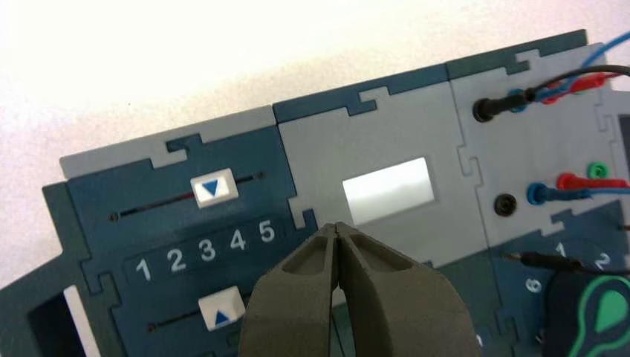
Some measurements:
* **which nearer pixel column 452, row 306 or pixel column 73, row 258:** pixel column 452, row 306
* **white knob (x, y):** column 221, row 306
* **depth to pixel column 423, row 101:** 17.5 centimetres
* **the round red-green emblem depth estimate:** not visible
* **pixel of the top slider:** column 215, row 188
